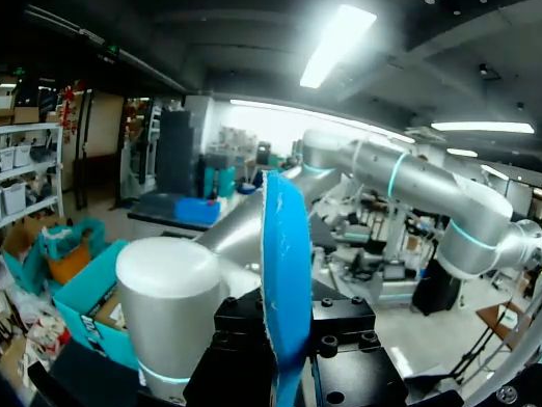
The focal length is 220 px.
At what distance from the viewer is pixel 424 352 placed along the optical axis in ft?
3.715

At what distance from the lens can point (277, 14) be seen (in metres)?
1.865

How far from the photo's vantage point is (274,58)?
334.1cm

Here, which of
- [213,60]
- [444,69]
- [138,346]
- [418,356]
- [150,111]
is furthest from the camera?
[213,60]

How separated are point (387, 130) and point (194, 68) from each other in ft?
15.748

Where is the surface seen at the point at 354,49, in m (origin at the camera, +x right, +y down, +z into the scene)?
(1.073, -2.102, 2.279)

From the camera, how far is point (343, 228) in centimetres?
313.7

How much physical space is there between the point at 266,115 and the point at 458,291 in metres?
4.961

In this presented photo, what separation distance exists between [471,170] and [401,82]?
4117mm

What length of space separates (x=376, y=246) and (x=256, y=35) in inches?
131.15

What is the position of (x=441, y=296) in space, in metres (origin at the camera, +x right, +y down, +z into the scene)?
(1.623, 0.922, 1.507)

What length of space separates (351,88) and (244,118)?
8.500 ft

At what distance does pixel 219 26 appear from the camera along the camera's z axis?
2.394 m

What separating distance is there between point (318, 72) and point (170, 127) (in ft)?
5.724

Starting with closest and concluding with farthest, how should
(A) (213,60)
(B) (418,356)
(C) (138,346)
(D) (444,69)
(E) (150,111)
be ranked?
(C) (138,346) < (B) (418,356) < (D) (444,69) < (E) (150,111) < (A) (213,60)

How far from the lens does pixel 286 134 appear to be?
496.4cm

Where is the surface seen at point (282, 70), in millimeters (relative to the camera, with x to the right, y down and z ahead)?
(180, -2686, 3844)

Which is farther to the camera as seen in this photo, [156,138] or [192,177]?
[156,138]

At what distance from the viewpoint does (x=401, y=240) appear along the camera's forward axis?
6.229ft

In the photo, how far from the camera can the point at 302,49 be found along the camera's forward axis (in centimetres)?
276.3

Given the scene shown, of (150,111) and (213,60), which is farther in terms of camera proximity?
(213,60)

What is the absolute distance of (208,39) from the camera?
2.882 metres

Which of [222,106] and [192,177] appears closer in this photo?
[192,177]
